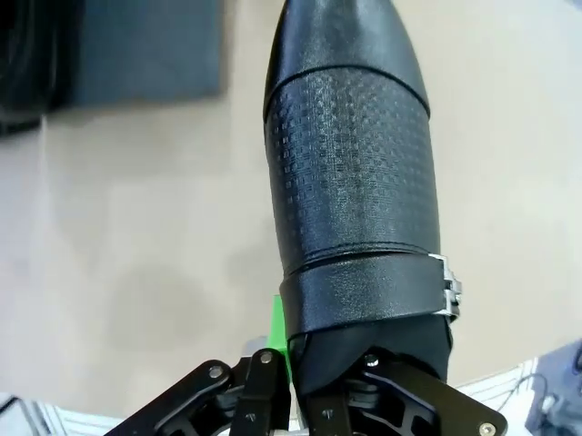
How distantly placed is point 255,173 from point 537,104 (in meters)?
0.381

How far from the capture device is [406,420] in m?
0.086

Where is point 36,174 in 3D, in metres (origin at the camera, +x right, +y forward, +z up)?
(-0.289, 0.291, 0.055)

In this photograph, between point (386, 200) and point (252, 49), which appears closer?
point (386, 200)

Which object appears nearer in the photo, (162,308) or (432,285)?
(432,285)

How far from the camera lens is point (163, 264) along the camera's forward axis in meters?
0.316

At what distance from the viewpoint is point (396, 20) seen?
0.125 metres

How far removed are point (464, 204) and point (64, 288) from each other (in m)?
0.464

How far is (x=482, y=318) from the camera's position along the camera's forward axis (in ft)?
1.173

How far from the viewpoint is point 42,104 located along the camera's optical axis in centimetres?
20.7

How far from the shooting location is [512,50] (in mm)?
323

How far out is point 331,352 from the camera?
0.328 feet

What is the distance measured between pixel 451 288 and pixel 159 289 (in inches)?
11.35

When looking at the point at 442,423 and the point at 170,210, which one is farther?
the point at 170,210

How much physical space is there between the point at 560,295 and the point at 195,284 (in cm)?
50.6

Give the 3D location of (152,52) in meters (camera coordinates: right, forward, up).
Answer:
(-0.114, 0.226, 0.139)

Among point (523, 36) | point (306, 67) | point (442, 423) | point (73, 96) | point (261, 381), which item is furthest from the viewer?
point (523, 36)

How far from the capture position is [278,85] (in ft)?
0.413

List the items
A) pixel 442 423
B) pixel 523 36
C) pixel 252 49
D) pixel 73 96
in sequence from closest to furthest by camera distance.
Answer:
pixel 442 423, pixel 73 96, pixel 252 49, pixel 523 36

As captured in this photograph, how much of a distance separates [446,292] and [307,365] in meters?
0.055

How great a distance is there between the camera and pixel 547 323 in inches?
14.69

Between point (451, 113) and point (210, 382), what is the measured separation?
352 mm

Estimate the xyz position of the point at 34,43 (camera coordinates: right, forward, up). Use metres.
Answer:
(-0.190, 0.160, 0.133)
